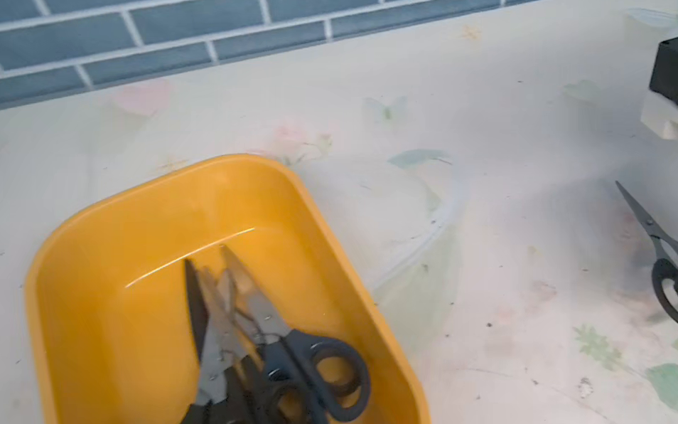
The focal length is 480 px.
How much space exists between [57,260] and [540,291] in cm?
30.8

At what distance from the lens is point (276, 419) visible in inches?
11.04

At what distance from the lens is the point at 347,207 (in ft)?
1.27

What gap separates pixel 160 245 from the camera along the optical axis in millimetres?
364

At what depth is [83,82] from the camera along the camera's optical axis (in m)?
0.53

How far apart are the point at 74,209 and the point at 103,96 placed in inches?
4.93

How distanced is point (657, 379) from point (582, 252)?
97 mm

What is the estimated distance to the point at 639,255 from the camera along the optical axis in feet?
1.07

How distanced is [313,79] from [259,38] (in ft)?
0.30

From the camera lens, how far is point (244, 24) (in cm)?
52.1

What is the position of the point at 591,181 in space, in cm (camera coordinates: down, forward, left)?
(-2.4, 37.0, -21.2)

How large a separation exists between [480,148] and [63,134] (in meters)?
0.36

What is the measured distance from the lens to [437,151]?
1.345 ft

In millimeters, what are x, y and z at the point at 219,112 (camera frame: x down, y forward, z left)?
(-83, 468, 103)

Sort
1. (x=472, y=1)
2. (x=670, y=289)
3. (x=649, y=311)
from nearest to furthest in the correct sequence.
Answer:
(x=670, y=289)
(x=649, y=311)
(x=472, y=1)

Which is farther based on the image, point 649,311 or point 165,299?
point 165,299

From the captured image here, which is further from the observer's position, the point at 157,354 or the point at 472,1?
the point at 472,1

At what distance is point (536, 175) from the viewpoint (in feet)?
1.25

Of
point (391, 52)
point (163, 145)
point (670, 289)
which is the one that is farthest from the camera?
point (391, 52)

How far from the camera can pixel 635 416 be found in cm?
26.5

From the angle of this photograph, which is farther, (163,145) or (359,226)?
(163,145)

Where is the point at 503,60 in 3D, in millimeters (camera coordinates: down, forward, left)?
(-145, 474, -170)

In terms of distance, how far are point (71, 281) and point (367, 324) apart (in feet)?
0.61
